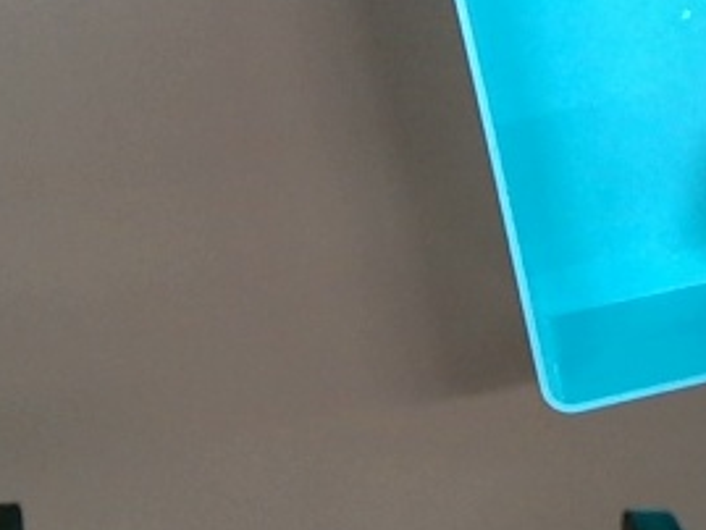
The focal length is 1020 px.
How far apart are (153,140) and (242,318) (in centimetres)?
11.3

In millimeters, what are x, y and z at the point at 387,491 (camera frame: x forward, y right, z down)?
(616, 21, 133)

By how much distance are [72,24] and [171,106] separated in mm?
69

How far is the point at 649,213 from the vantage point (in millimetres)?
563

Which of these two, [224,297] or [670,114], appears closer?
[670,114]

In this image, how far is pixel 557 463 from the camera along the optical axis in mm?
606

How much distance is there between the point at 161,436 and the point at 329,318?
4.87 inches

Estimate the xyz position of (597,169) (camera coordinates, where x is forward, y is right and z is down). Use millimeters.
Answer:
(557, 136, -53)

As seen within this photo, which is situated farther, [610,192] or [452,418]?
[452,418]

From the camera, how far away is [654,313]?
1.806 feet

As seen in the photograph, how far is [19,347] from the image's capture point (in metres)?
0.604

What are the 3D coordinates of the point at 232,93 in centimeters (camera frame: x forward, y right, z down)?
(55.5, -6.6, -9.5)

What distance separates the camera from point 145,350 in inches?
23.62

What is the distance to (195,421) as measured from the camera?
0.610 meters

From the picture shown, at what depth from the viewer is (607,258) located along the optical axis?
571 millimetres

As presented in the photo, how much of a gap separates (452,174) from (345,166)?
60 mm

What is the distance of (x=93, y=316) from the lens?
1.954ft

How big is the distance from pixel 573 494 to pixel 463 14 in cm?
31.2

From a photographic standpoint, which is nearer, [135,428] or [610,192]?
[610,192]

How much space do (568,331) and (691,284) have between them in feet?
0.266

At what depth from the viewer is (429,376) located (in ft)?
1.951
